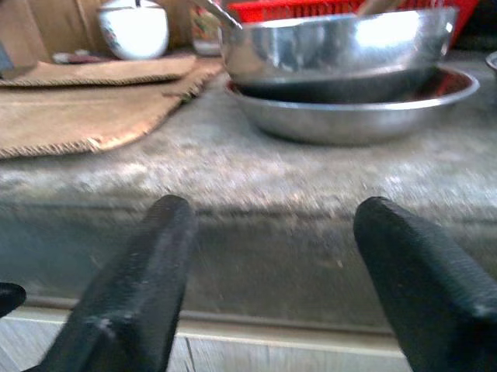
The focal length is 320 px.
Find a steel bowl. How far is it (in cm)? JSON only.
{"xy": [314, 123], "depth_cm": 16.6}
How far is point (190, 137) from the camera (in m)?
0.220
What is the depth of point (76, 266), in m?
0.168
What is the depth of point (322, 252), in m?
0.138
